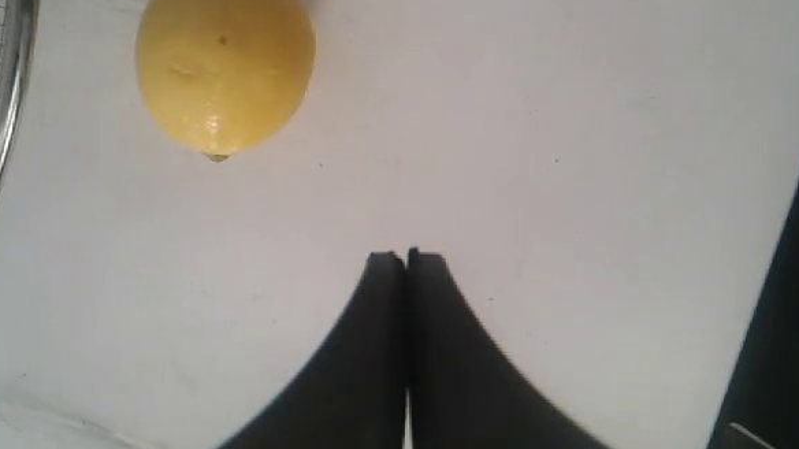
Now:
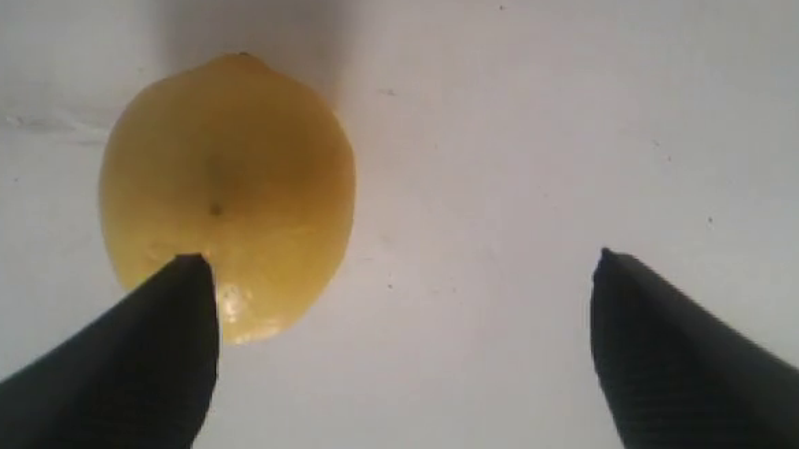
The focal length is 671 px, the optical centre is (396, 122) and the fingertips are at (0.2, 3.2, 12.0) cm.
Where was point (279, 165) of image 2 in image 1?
[268, 25]
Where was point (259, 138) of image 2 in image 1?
[258, 5]
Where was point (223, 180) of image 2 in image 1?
[230, 24]
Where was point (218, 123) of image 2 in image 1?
out of view
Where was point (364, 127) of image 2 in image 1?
[327, 42]
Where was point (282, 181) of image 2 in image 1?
[268, 36]
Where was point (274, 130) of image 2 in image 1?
[268, 3]
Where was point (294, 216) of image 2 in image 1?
[272, 62]
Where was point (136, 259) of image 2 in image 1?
[160, 66]
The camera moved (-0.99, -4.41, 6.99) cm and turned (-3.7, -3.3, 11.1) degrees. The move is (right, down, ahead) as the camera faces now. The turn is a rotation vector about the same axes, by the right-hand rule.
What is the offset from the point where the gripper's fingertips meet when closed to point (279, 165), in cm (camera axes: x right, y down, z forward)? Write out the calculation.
In image 1: (268, 25)
Lens distortion: small
Corrected for the turn = (268, 25) rotated by (3.7, 3.3, -11.1) degrees = (286, 5)
Shift in y = 5 - 165 = -160 px
Pixels from centre = 5 - 122 = -117 px
Depth = (focal length × move down - pixels from centre × move ahead) / shift = (671 × (-4.41) - (-117) × 6.99) / (-160) = (-2959.11 - (-817.83)) / (-160) = -2141.28 / (-160) = 13.4 cm
Right of the camera = (x - centre x) × depth / focal length = (279 - 396) × 13.4 / 671 = -2.3 cm
Down from the camera = (y - centre y) × depth / focal length = (165 - 122) × 13.4 / 671 = 0.9 cm
Offset = (right, down, depth) - fingertips = (-2.3, 0.9, 13.4) - (0.2, 3.2, 12.0) = (-2.5, -2.3, 1.4) cm
Between the fingers? no
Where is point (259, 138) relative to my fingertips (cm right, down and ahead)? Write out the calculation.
In image 1: (258, 5)
Lens distortion: small
Corrected for the turn = (258, 5) rotated by (3.7, 3.3, -11.1) degrees = (272, -13)
Shift in y = -13 - 138 = -151 px
Pixels from centre = -13 - 122 = -135 px
Depth = (focal length × move down - pixels from centre × move ahead) / shift = (671 × (-4.41) - (-135) × 6.99) / (-151) = (-2959.11 - (-943.65)) / (-151) = -2015.46 / (-151) = 13.3 cm
Right of the camera = (x - centre x) × depth / focal length = (259 - 396) × 13.3 / 671 = -2.7 cm
Down from the camera = (y - centre y) × depth / focal length = (138 - 122) × 13.3 / 671 = 0.3 cm
Offset = (right, down, depth) - fingertips = (-2.7, 0.3, 13.3) - (0.2, 3.2, 12.0) = (-2.9, -2.9, 1.3) cm
Between the fingers? no
